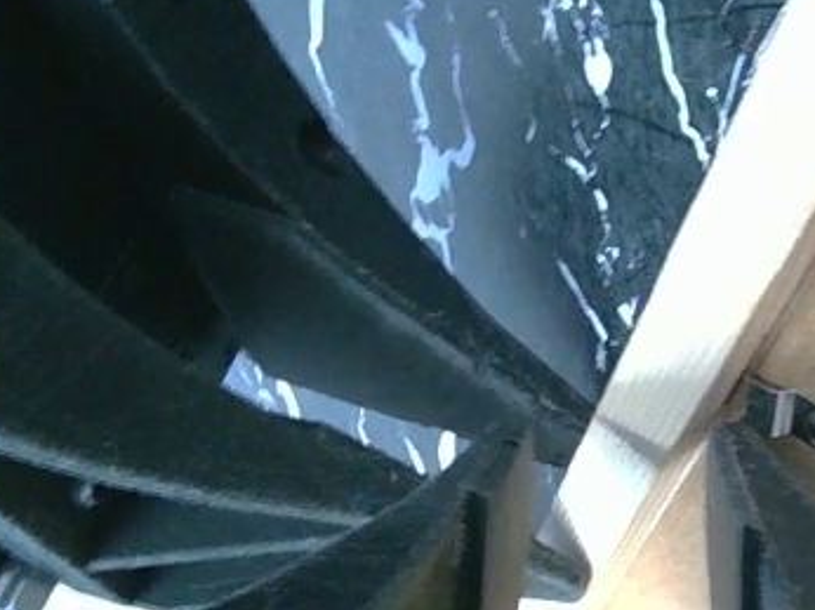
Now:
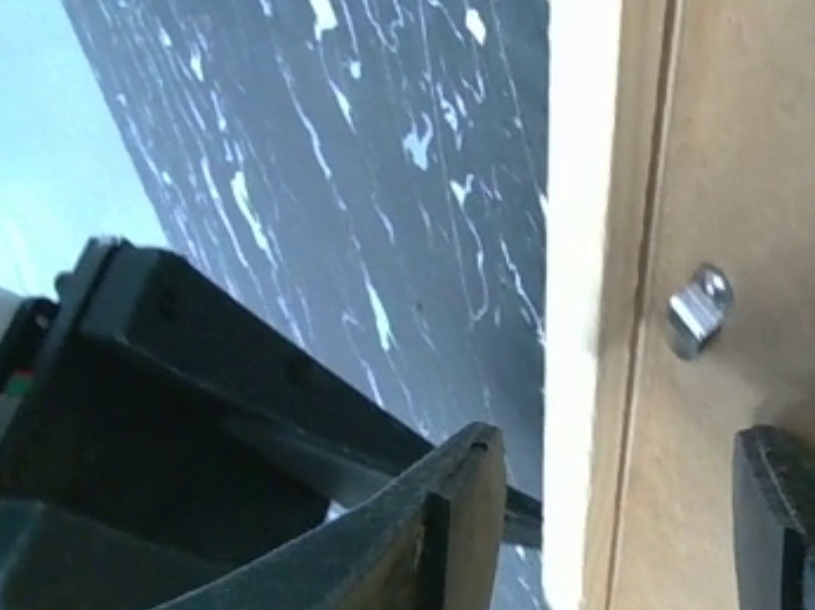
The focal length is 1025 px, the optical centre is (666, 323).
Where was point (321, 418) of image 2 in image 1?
moved
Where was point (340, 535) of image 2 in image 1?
on the gripper
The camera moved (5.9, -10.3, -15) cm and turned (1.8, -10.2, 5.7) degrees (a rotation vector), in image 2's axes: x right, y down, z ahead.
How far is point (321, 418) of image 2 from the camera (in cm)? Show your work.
In image 1: it moved, so can't triangulate
Depth by eye ~ 22.7 cm
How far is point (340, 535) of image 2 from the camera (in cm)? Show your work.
In image 1: it moves with the camera, so can't triangulate
Depth by eye ~ 9.8 cm
